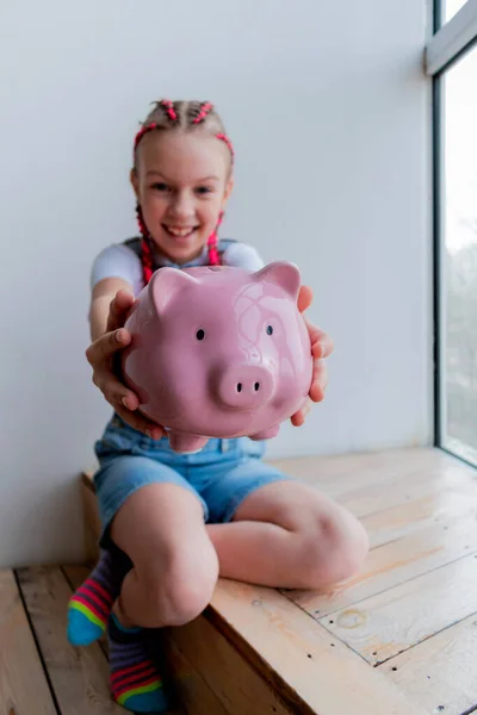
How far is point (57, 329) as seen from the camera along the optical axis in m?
1.26

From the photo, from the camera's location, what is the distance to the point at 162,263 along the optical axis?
3.22 ft

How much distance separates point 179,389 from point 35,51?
0.90 metres

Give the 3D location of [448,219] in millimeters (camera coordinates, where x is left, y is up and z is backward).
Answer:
(-450, 295, -1519)

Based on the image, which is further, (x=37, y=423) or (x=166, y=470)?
(x=37, y=423)

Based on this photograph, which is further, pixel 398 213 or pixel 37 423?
pixel 398 213

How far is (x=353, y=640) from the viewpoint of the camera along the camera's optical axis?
765mm

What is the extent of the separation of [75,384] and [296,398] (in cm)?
76

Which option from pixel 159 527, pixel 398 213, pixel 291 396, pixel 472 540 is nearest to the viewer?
pixel 291 396

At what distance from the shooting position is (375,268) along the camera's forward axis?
4.90 feet

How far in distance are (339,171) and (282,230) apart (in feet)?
0.58

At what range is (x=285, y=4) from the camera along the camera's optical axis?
1361 millimetres

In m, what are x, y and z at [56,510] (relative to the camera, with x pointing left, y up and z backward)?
(0.33, -0.28, -1.29)

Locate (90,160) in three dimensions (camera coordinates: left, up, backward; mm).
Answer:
(264, 351, -1263)

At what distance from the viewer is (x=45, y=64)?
1.22 meters

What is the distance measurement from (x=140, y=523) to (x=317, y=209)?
2.66 feet

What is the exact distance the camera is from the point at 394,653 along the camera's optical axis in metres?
0.74

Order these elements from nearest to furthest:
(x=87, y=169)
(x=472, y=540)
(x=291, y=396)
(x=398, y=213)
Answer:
1. (x=291, y=396)
2. (x=472, y=540)
3. (x=87, y=169)
4. (x=398, y=213)

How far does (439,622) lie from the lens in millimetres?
798

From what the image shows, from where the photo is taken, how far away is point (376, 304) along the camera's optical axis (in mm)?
1502

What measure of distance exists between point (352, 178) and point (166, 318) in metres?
0.98

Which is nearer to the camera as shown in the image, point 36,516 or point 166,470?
point 166,470

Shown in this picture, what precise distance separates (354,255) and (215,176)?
2.18 ft
